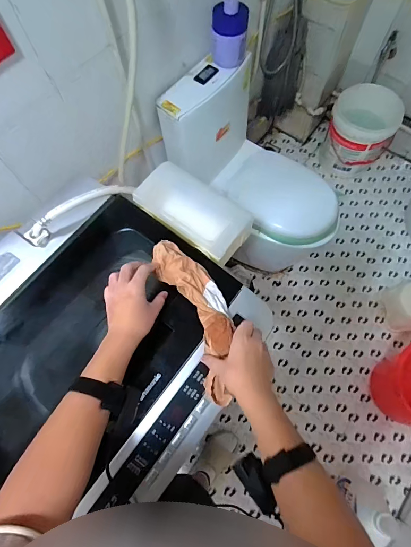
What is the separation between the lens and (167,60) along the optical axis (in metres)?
0.932

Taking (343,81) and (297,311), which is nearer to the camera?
(297,311)

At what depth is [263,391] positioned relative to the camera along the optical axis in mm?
445

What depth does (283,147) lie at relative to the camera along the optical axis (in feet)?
6.031

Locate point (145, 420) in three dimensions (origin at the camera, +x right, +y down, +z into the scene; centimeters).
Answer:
(-10.5, 26.1, 53.2)

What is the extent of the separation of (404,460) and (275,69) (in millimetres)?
1723

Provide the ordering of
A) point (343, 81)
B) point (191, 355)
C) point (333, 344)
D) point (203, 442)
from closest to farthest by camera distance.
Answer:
point (191, 355), point (203, 442), point (333, 344), point (343, 81)

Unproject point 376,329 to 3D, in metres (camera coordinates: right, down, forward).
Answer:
(0.781, 0.260, 1.405)

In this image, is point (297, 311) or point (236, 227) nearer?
point (236, 227)

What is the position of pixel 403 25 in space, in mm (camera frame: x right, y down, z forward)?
(830, -1040, 1342)

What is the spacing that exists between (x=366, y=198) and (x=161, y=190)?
137.3 centimetres

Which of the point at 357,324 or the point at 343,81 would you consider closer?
the point at 357,324

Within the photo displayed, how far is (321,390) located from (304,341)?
0.215m

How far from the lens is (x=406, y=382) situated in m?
1.304

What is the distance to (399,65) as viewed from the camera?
146.3 cm

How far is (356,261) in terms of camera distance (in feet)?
5.108

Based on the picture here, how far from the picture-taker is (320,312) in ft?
4.759

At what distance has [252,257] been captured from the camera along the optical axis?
60.95 inches

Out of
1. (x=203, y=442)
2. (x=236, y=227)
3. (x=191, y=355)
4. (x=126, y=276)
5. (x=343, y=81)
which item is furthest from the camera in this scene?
(x=343, y=81)

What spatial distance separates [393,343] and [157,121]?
1334 mm

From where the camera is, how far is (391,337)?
1.384 metres

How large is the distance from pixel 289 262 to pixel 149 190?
995 millimetres

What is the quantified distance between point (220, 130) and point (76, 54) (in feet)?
1.690
